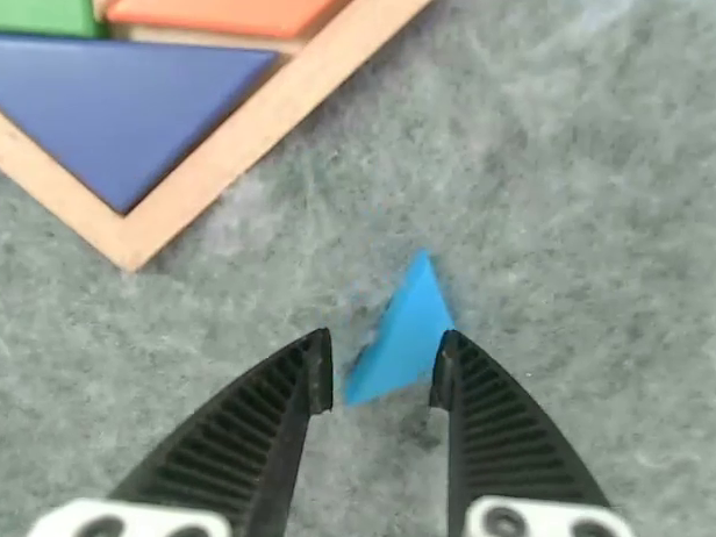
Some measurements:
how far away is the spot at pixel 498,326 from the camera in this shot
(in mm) ~142 millimeters
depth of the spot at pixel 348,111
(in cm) ~11.7 centimeters
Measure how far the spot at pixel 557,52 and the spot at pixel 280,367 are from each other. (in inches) ~3.6 inches
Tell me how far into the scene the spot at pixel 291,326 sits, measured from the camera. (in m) ~0.137 meters
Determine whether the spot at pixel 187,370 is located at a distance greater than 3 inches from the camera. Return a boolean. true
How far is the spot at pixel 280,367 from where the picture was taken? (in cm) ~11.4 centimeters
